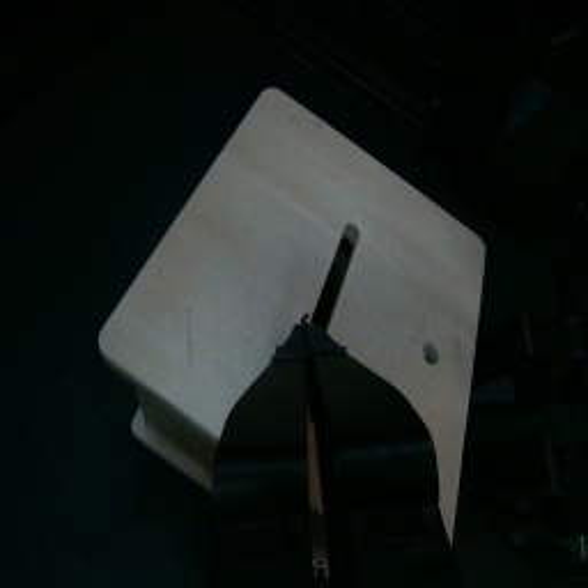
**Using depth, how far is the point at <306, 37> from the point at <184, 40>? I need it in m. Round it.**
~0.14 m

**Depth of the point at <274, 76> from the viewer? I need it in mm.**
~365 mm

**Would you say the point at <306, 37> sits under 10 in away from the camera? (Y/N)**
N

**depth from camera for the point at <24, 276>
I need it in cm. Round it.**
~23 cm

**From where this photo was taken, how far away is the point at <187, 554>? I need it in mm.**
~202 mm

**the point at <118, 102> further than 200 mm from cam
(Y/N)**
Y

